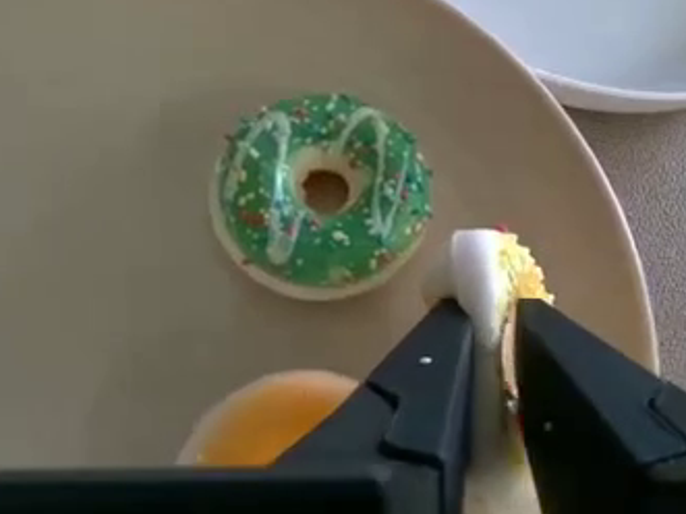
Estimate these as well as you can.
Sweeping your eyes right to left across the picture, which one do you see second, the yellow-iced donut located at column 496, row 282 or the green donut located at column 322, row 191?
the green donut
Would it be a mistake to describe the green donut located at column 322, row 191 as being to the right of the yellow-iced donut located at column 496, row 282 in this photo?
yes
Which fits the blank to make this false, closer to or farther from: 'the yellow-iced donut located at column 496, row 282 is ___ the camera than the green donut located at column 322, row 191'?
farther from
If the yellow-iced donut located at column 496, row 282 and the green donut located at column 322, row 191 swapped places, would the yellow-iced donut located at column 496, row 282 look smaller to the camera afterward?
yes
